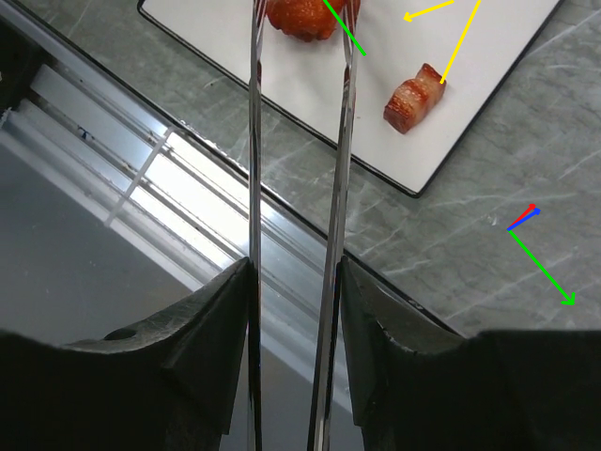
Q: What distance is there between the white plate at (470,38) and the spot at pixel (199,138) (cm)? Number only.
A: 18.7
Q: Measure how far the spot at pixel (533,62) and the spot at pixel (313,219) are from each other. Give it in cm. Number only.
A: 17.3
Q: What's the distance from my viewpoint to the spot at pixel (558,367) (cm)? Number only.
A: 3.2
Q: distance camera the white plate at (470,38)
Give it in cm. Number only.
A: 22.2
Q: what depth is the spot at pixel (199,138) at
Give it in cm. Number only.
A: 26.3
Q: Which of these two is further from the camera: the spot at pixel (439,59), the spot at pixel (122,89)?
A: spot at pixel (122,89)
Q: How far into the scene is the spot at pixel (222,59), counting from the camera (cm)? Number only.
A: 23.8
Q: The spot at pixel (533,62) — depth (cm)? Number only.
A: 23.2
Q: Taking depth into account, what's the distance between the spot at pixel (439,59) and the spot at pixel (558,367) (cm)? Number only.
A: 23.4
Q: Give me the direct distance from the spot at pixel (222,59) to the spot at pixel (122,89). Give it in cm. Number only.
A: 8.3
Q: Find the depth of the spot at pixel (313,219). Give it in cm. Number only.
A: 26.0
